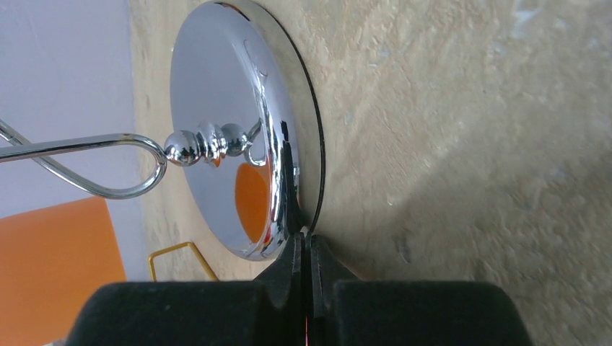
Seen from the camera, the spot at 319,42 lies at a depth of 0.12 m.
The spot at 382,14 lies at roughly 0.10 m from the camera.
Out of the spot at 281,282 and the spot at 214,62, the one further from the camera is the spot at 214,62.
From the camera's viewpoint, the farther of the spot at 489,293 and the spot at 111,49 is the spot at 111,49.
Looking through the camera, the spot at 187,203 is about 0.33 m away.
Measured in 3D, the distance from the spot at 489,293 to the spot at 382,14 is 0.09 m.
